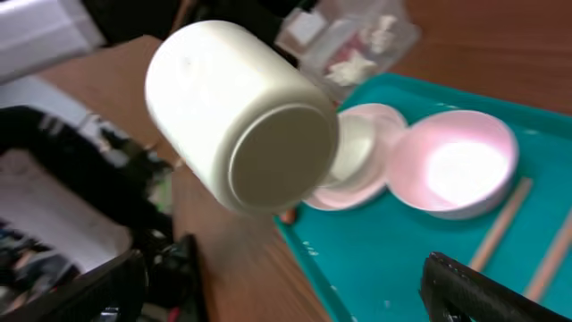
(1) What gripper opening do I need for the bowl near (x=453, y=157) (centimeters)? Just the number.
Solution: 11.3
(2) Depth estimate for the bowl near (x=453, y=157), please. Answer in centimeters. Just the number.
Solution: 33.3
